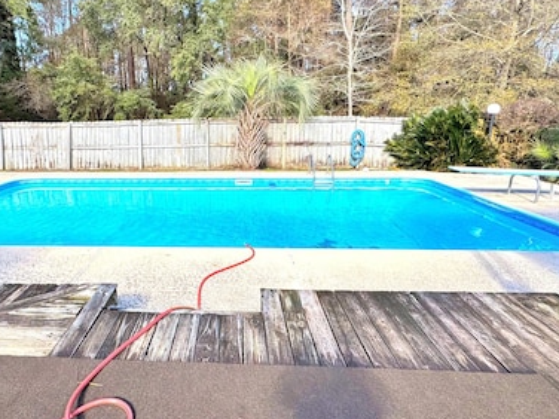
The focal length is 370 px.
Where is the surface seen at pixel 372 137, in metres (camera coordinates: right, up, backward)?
(2.36, 2.00, -10.63)

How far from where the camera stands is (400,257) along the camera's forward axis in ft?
13.2

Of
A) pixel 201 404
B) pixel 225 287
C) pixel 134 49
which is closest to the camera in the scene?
pixel 201 404

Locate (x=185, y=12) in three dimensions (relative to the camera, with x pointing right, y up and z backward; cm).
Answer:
(-392, 803, -1410)

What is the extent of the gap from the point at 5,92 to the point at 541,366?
701 inches

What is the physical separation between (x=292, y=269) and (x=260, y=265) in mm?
298

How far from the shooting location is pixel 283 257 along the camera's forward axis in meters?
3.85

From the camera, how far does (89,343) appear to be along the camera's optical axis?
6.09ft

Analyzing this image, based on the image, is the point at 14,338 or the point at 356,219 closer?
the point at 14,338

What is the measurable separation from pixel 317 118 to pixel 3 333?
9276 millimetres

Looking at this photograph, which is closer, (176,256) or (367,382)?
(367,382)

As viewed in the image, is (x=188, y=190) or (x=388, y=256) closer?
(x=388, y=256)

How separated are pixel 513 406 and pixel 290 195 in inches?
253

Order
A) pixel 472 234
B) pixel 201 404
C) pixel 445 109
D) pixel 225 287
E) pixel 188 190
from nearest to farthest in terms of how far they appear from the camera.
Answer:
1. pixel 201 404
2. pixel 225 287
3. pixel 472 234
4. pixel 188 190
5. pixel 445 109

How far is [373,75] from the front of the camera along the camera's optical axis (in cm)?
1376

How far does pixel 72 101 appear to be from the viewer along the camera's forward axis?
12.1 meters

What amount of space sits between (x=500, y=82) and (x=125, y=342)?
12.3 meters

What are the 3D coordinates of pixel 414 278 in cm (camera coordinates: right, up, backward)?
(109, -58, -348)

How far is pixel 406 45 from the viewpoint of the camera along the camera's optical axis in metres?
13.2

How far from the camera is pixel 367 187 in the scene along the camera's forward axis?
898 cm

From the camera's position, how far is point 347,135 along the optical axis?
10.6 metres

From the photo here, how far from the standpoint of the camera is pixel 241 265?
3555 mm

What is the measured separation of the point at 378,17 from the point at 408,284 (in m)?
12.9
